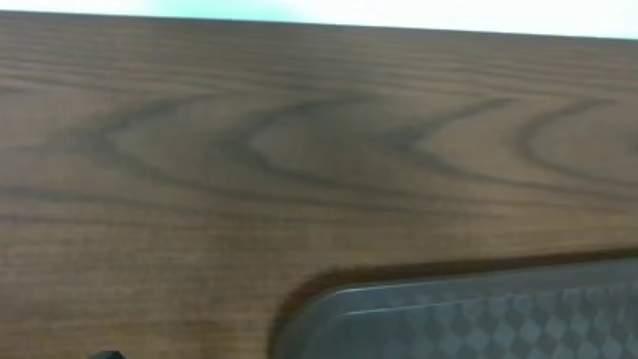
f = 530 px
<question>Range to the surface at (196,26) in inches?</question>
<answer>15.7</answer>
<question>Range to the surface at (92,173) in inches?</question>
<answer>13.4</answer>
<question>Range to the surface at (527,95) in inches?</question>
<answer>15.6</answer>
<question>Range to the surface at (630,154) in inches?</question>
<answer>15.0</answer>
